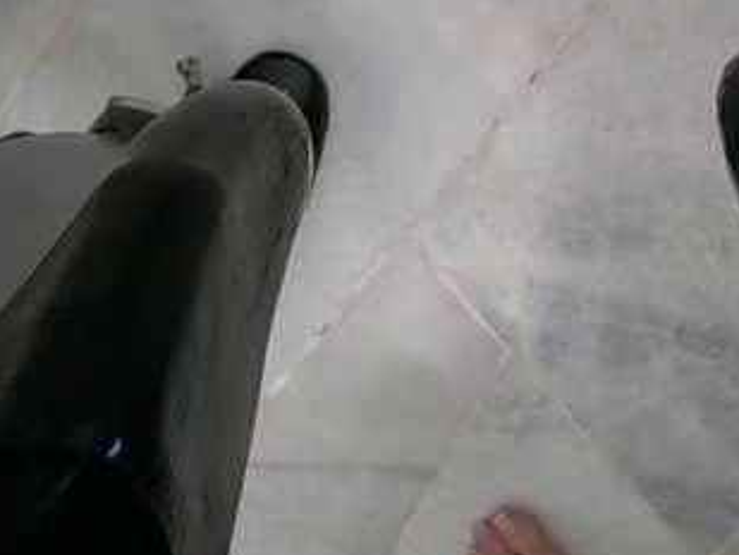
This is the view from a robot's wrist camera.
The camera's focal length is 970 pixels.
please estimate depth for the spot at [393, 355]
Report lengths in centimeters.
66.7 centimetres.
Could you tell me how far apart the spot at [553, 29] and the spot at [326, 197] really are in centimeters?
18.5 centimetres.
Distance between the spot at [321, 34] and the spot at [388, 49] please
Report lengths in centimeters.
4.4 centimetres.
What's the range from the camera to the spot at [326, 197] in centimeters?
64.0 centimetres.
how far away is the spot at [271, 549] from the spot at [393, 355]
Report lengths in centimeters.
16.2 centimetres.
